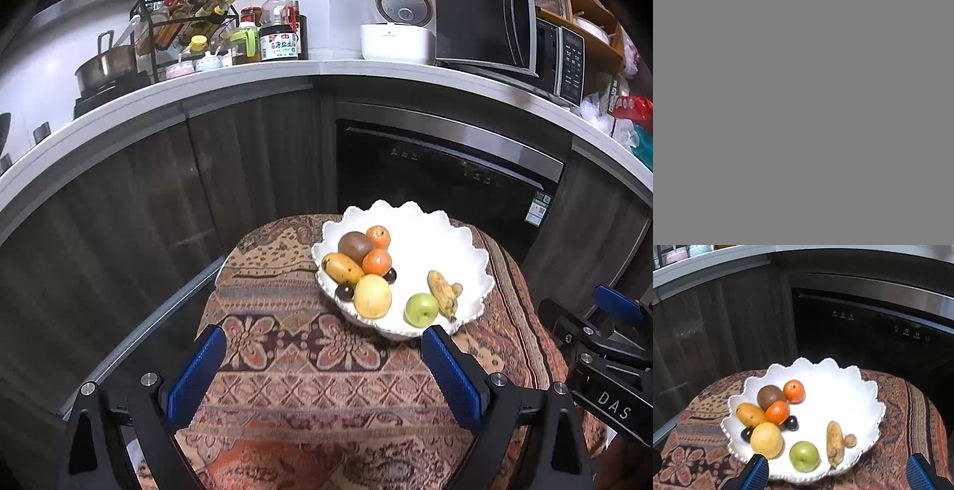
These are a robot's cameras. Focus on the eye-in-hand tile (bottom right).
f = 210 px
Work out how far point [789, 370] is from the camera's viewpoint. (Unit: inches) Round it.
19 inches
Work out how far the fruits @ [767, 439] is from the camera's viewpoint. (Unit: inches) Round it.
13 inches
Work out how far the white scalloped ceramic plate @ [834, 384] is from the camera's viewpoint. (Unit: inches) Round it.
18 inches
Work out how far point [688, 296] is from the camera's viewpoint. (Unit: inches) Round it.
19 inches
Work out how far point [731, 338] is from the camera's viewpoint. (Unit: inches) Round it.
25 inches
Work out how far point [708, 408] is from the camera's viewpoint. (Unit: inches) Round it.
19 inches
